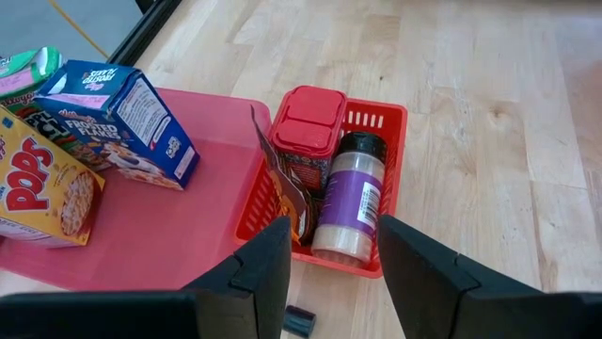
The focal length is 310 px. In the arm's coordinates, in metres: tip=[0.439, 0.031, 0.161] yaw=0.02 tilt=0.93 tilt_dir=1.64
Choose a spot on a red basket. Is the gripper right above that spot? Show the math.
Red basket: at (390, 119)
Spot straight below the gripper: (329, 306)
Gap right in the picture ≈ 0.061 m
Gap up in the picture ≈ 0.147 m
Picture right, in the arm's axes = (cos(yaw), sin(yaw)) = (cos(0.02), sin(0.02)) = (1.000, 0.020)
Picture up, in the arm's axes = (-sin(yaw), cos(yaw)) = (-0.020, 1.000)
Move = gap right × picture right + gap up × picture up = 0.061 × (1.000, 0.020) + 0.147 × (-0.020, 1.000) = (0.058, 0.148) m
Target = tip + move = (0.439, 0.031) + (0.058, 0.148) = (0.497, 0.179) m
Length of the move = √(0.058² + 0.148²) = 0.159 m
Lined up (within 0.02 m)? 0.159 ≥ 0.02, so no
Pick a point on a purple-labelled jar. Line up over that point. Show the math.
Purple-labelled jar: at (350, 203)
Spot straight below the gripper: (329, 306)
Gap right in the picture ≈ 0.018 m
Gap up in the picture ≈ 0.066 m
Picture right, in the arm's axes = (cos(yaw), sin(yaw)) = (cos(0.02), sin(0.02)) = (1.000, 0.020)
Picture up, in the arm's axes = (-sin(yaw), cos(yaw)) = (-0.020, 1.000)
Move = gap right × picture right + gap up × picture up = 0.018 × (1.000, 0.020) + 0.066 × (-0.020, 1.000) = (0.017, 0.066) m
Target = tip + move = (0.439, 0.031) + (0.017, 0.066) = (0.456, 0.097) m
Length of the move = √(0.017² + 0.066²) = 0.068 m
Already lined up (within 0.02 m)? 0.068 ≥ 0.02, so no
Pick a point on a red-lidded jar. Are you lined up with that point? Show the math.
Red-lidded jar: at (306, 127)
Spot straight below the gripper: (329, 306)
Gap right in the picture ≈ -0.014 m
Gap up in the picture ≈ 0.111 m
Picture right, in the arm's axes = (cos(yaw), sin(yaw)) = (cos(0.02), sin(0.02)) = (1.000, 0.020)
Picture up, in the arm's axes = (-sin(yaw), cos(yaw)) = (-0.020, 1.000)
Move = gap right × picture right + gap up × picture up = -0.014 × (1.000, 0.020) + 0.111 × (-0.020, 1.000) = (-0.016, 0.111) m
Target = tip + move = (0.439, 0.031) + (-0.016, 0.111) = (0.423, 0.142) m
Length of the move = √((-0.016)² + 0.111²) = 0.112 m
Lined up (within 0.02 m)? 0.112 ≥ 0.02, so no
